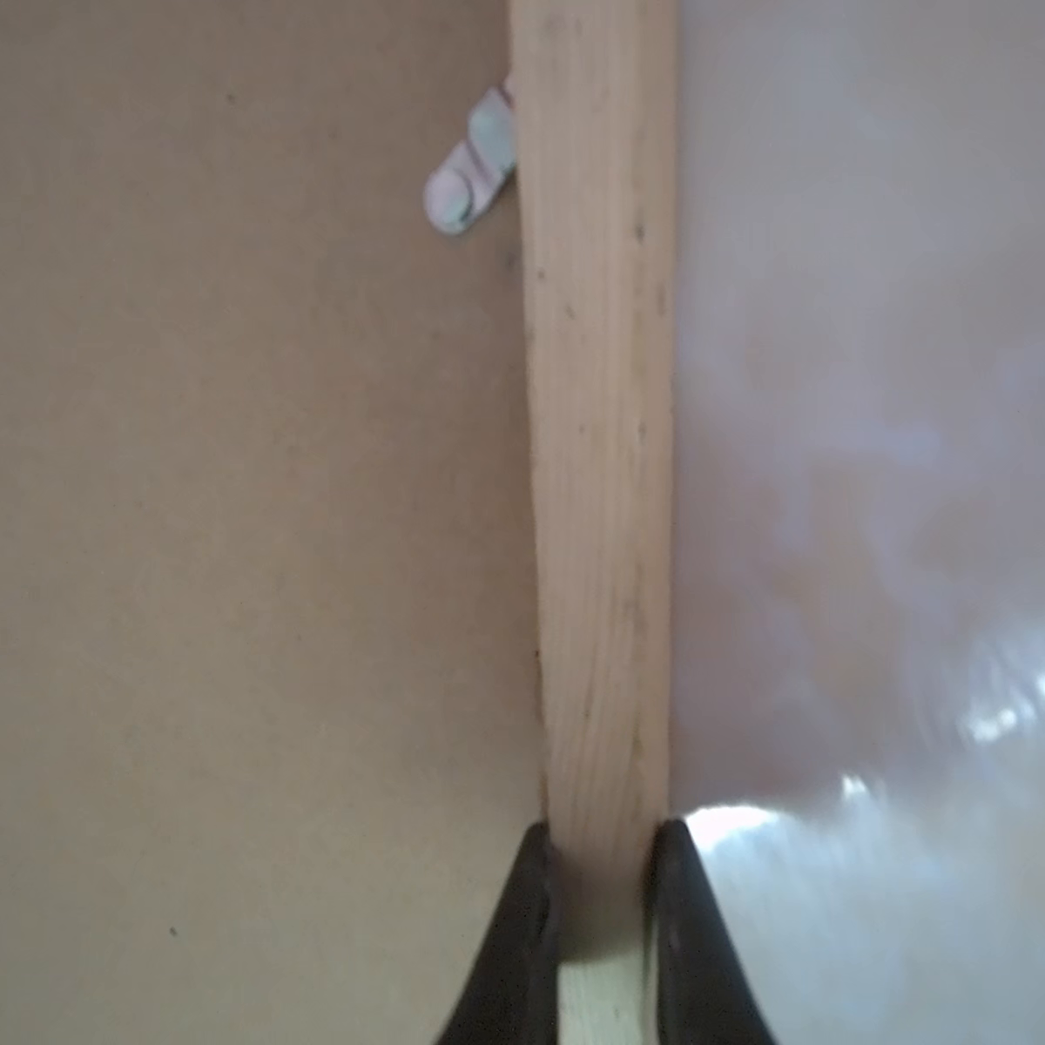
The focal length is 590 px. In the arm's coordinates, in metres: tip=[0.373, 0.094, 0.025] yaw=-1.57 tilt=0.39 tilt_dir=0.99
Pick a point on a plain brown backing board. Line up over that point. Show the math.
Plain brown backing board: pixel (156, 742)
Going straight down, the gripper lands at: (594, 860)
Error right in the picture ≈ -0.105 m
Error up in the picture ≈ -0.005 m (measured in the arm's xy plane; from this camera angle, the point appears above the landing spot)
Picture right, in the arm's axes = (cos(yaw), sin(yaw)) = (cos(-1.57), sin(-1.57)) = (0.001, -1.000)
Picture up, in the arm's axes = (-sin(yaw), cos(yaw)) = (1.000, 0.001)
Move = error right × picture right + error up × picture up = -0.105 × (0.001, -1.000) + (-0.005) × (1.000, 0.001) = (-0.005, 0.105) m
Target = tip + move = (0.373, 0.094) + (-0.005, 0.105) = (0.368, 0.199) m
Length of the move = √((-0.005)² + 0.105²) = 0.105 m
Already lined up (within 0.02 m)? 0.105 ≥ 0.02, so no
